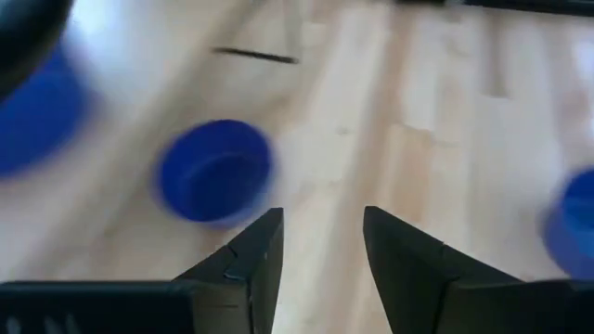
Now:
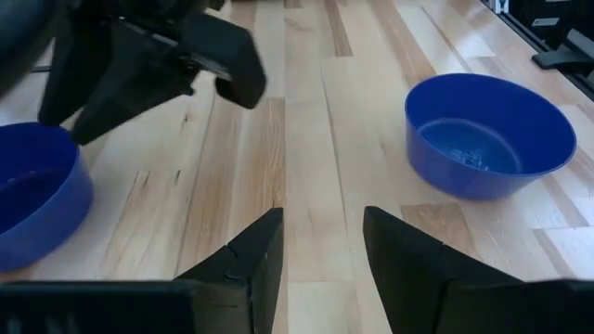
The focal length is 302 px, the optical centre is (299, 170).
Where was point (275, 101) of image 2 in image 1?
[422, 133]
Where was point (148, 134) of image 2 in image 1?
[310, 136]
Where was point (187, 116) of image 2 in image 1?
[342, 126]
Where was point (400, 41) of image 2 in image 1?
[567, 91]
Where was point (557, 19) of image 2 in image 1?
out of view
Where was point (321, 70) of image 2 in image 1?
[473, 108]
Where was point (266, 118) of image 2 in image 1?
[412, 148]
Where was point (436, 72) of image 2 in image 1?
out of view
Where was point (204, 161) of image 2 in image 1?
[355, 177]
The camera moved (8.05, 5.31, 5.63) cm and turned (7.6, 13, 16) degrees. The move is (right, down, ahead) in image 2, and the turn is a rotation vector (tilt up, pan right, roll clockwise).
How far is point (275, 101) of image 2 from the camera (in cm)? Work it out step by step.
Match in image 1: (422, 133)
Lens distortion: small
Without the rotation = (422, 133) rotated by (-7.6, -13, -16) degrees = (339, 153)
Parallax in x = 339 - 275 = 64 px
Pixels from centre = 339 - 299 = 40 px
Depth = (focal length * move right - pixels from centre * move ahead) / parallax = (302 * 8.05 - 40 * 5.63) / 64 = (2431.1 - 225.2) / 64 = 2205.9 / 64 = 34.5 cm
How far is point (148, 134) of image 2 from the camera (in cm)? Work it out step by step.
Match in image 1: (310, 136)
Lens distortion: small
Without the rotation = (310, 136) rotated by (-7.6, -13, -16) degrees = (237, 183)
Parallax in x = 237 - 148 = 89 px
Pixels from centre = 237 - 299 = -62 px
Depth = (focal length * move right - pixels from centre * move ahead) / parallax = (302 * 8.05 - (-62) * 5.63) / 89 = (2431.1 - (-349.06)) / 89 = 2780.16 / 89 = 31.2 cm
